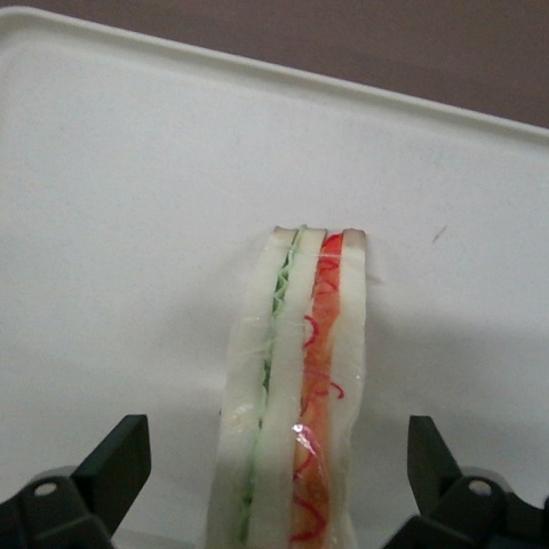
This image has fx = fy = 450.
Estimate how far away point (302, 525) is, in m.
0.134
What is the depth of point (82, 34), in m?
0.213
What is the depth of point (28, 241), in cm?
22.2
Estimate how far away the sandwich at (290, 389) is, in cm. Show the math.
Actual size ~ 4.6 cm
Edges: (225, 386), (361, 393)
Size in the image = sqrt((361 - 225)**2 + (393 - 386)**2) = 136 px
Depth = focal length * actual size / size in the image = 450 * 4.6 / 136 = 15.2 cm
